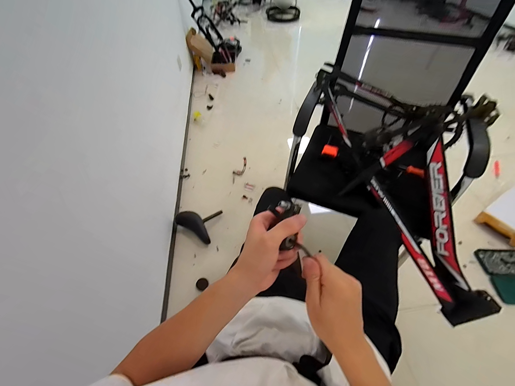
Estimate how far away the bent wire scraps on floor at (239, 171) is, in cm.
148.8
